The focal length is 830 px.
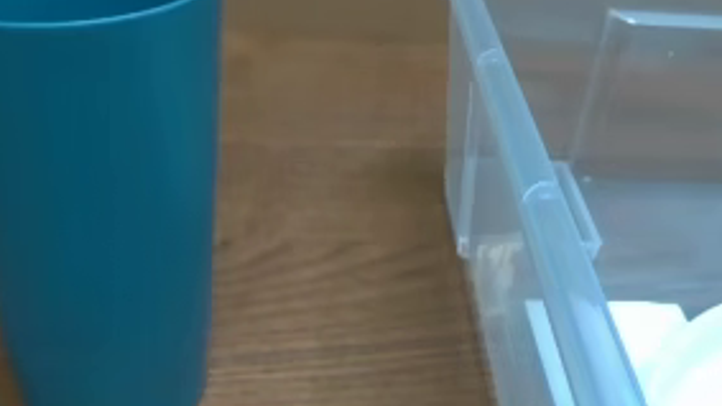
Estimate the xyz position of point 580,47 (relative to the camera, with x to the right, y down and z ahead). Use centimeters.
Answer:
(11.3, -8.1, 42.0)

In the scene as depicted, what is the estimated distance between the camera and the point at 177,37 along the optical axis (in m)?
0.22

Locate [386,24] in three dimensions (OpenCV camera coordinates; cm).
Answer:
(1.9, -13.4, 61.2)

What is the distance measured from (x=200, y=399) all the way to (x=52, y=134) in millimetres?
141

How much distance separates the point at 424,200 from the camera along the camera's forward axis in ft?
1.45

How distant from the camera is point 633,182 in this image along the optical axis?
465mm

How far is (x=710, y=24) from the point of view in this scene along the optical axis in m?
0.42

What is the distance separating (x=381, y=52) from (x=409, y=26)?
37mm

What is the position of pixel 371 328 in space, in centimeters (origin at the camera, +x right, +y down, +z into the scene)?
(0.5, 5.3, 36.0)

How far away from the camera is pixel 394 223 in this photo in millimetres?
423

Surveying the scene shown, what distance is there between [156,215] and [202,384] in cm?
9.8

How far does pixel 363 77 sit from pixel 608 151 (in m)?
0.18

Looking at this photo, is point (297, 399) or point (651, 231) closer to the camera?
point (297, 399)

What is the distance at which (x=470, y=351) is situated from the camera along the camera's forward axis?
352mm

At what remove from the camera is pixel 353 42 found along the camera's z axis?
1.984 ft

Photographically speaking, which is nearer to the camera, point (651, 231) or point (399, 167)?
point (651, 231)

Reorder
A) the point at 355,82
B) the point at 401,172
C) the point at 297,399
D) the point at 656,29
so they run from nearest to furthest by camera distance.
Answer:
the point at 297,399, the point at 656,29, the point at 401,172, the point at 355,82

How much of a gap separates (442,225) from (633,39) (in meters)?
0.14

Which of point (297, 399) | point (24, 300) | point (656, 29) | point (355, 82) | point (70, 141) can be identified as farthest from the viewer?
point (355, 82)

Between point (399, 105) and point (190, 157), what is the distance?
298 mm

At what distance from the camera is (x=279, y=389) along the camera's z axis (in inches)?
12.96

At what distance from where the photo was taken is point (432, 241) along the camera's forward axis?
0.41 metres

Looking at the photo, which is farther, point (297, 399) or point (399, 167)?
point (399, 167)
